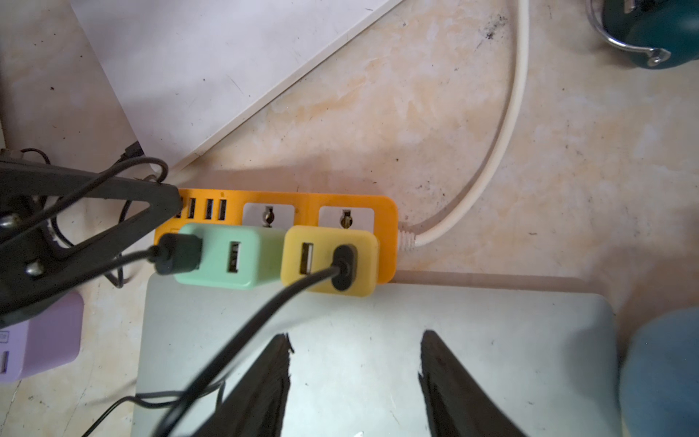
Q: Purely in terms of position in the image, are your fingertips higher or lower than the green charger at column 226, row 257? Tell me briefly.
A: In the image, the fingertips appear lower than the green charger at column 226, row 257.
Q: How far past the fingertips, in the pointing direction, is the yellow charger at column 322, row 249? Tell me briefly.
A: 2.5 cm or so.
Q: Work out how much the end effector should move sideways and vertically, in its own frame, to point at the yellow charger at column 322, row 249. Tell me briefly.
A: Shift 1.3 cm to the left and 2.9 cm up.
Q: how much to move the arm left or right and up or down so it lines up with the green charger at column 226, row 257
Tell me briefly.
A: Roughly 5.6 cm to the left and 2.4 cm up.
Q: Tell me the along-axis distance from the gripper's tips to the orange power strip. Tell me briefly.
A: Estimated 7.9 cm.
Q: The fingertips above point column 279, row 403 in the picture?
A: Yes.
